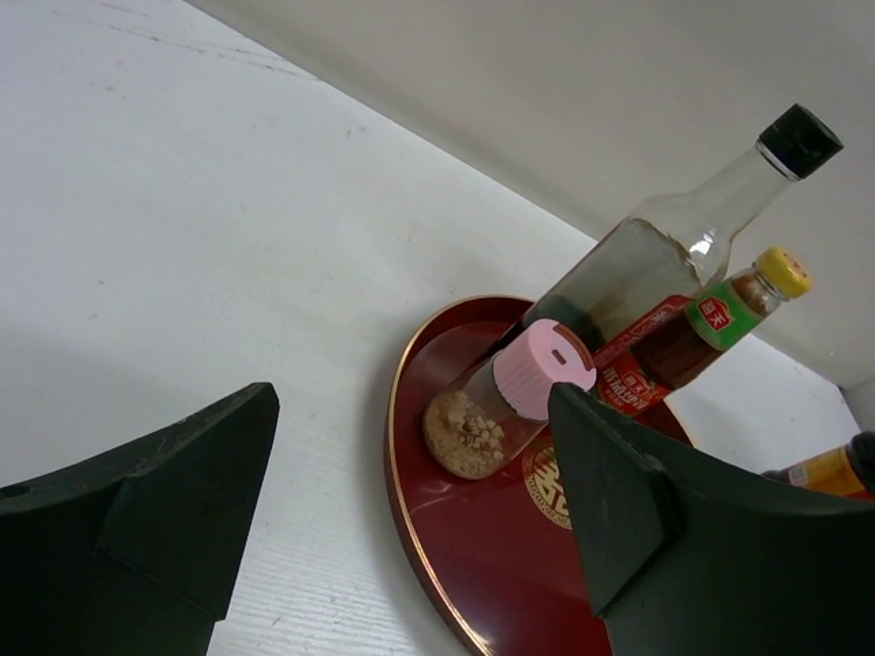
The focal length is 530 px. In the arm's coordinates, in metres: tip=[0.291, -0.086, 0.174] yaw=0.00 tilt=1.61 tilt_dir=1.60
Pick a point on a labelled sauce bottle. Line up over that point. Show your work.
Labelled sauce bottle: pixel (666, 252)
Where the gripper would land: (244, 564)
Error right in the picture ≈ 0.151 m
Error up in the picture ≈ 0.144 m
Picture right, in the arm's axes = (cos(yaw), sin(yaw)) = (cos(0.00), sin(0.00)) = (1.000, 0.000)
Picture up, in the arm's axes = (-sin(yaw), cos(yaw)) = (0.000, 1.000)
Move = error right * picture right + error up * picture up = 0.151 * (1.000, 0.000) + 0.144 * (0.000, 1.000) = (0.151, 0.144) m
Goal = tip + move = (0.291, -0.086) + (0.151, 0.144) = (0.442, 0.058) m
Distance to move = sqrt(0.151^2 + 0.144^2) = 0.209 m
Already lined up (within 0.02 m)? 0.209 >= 0.02, so no
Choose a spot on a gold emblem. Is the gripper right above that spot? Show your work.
Gold emblem: pixel (539, 458)
Where the gripper would land: (244, 564)
Error right in the picture ≈ 0.188 m
Error up in the picture ≈ 0.105 m
Picture right, in the arm's axes = (cos(yaw), sin(yaw)) = (cos(0.00), sin(0.00)) = (1.000, 0.000)
Picture up, in the arm's axes = (-sin(yaw), cos(yaw)) = (0.000, 1.000)
Move = error right * picture right + error up * picture up = 0.188 * (1.000, 0.000) + 0.105 * (0.000, 1.000) = (0.188, 0.105) m
Goal = tip + move = (0.291, -0.086) + (0.188, 0.105) = (0.479, 0.019) m
Distance to move = sqrt(0.188^2 + 0.105^2) = 0.215 m
Lined up (within 0.02 m)? 0.215 >= 0.02, so no
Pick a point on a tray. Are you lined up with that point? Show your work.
Tray: pixel (490, 550)
Where the gripper would land: (244, 564)
Error right in the picture ≈ 0.141 m
Error up in the picture ≈ 0.031 m
Picture right, in the arm's axes = (cos(yaw), sin(yaw)) = (cos(0.00), sin(0.00)) = (1.000, 0.000)
Picture up, in the arm's axes = (-sin(yaw), cos(yaw)) = (0.000, 1.000)
Move = error right * picture right + error up * picture up = 0.141 * (1.000, 0.000) + 0.031 * (0.000, 1.000) = (0.141, 0.031) m
Goal = tip + move = (0.291, -0.086) + (0.141, 0.031) = (0.432, -0.055) m
Distance to move = sqrt(0.141^2 + 0.031^2) = 0.144 m
Lined up (within 0.02 m)? 0.144 >= 0.02, so no
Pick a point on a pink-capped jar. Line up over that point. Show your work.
Pink-capped jar: pixel (479, 424)
Where the gripper would land: (244, 564)
Error right in the picture ≈ 0.103 m
Error up in the picture ≈ 0.082 m
Picture right, in the arm's axes = (cos(yaw), sin(yaw)) = (cos(0.00), sin(0.00)) = (1.000, 0.000)
Picture up, in the arm's axes = (-sin(yaw), cos(yaw)) = (0.000, 1.000)
Move = error right * picture right + error up * picture up = 0.103 * (1.000, 0.000) + 0.082 * (0.000, 1.000) = (0.103, 0.082) m
Goal = tip + move = (0.291, -0.086) + (0.103, 0.082) = (0.394, -0.004) m
Distance to move = sqrt(0.103^2 + 0.082^2) = 0.132 m
Already lined up (within 0.02 m)? 0.132 >= 0.02, so no
